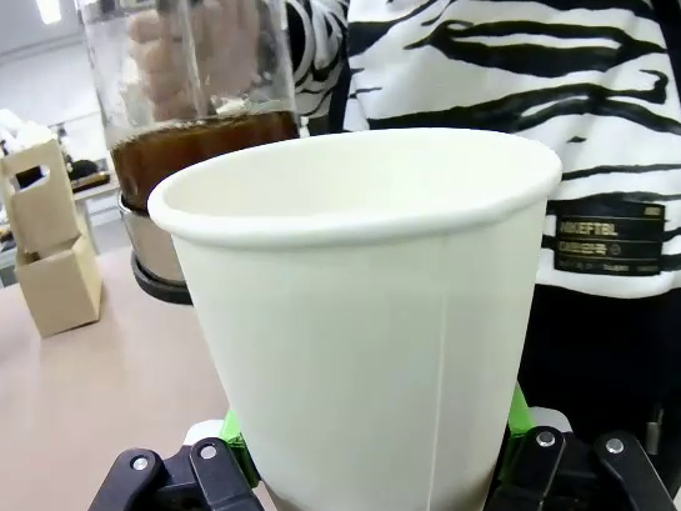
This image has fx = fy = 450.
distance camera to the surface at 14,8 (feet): 9.7
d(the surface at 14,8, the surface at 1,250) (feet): 9.8
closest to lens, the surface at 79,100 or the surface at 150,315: surface at 150,315
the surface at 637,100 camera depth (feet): 0.7
